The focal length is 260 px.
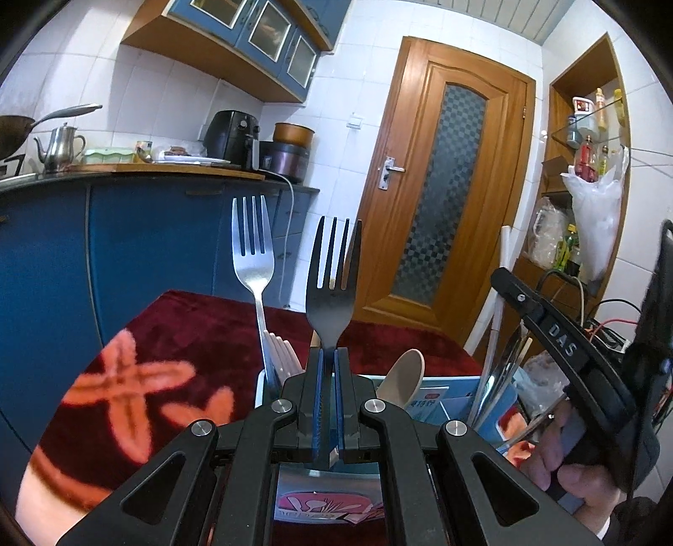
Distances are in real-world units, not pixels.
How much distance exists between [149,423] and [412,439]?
228 millimetres

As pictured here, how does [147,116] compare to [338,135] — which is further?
[338,135]

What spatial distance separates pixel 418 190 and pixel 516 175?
602 millimetres

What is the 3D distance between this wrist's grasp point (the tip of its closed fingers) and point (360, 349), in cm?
26.0

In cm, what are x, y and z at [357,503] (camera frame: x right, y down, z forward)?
(1.4, 11.8, 10.5)

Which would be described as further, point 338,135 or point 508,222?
point 338,135

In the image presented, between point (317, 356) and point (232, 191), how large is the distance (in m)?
0.825

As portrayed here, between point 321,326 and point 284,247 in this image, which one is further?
point 284,247

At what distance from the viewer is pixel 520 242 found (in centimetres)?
111.3

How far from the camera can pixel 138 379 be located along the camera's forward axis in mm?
203

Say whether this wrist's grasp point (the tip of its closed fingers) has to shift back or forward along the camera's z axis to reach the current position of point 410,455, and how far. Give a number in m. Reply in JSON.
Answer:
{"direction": "back", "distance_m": 0.073}

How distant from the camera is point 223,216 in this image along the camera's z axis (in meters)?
0.794

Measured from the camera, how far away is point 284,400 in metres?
0.081

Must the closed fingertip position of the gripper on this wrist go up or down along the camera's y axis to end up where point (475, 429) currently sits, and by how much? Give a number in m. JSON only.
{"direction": "down", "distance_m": 0.079}

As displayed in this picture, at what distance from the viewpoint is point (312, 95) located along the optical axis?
1263mm

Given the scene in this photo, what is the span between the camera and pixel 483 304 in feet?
4.311

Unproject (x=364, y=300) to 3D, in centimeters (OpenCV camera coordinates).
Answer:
(18.7, 7.6, 146.6)

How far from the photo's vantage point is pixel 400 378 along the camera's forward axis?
12.8cm

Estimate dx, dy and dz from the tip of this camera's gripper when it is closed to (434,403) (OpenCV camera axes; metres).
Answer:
(0.075, 0.050, 0.034)

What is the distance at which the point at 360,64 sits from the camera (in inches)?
44.01

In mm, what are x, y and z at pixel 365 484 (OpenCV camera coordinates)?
(15, 88, 90)

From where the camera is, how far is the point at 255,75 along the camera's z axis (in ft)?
2.928

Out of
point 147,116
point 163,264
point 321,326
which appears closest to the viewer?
point 321,326

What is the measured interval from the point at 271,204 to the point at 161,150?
0.552 m

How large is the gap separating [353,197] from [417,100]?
0.675m

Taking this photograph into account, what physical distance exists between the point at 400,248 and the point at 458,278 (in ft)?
1.216

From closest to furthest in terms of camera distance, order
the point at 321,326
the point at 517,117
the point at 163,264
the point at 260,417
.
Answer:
the point at 260,417, the point at 321,326, the point at 163,264, the point at 517,117
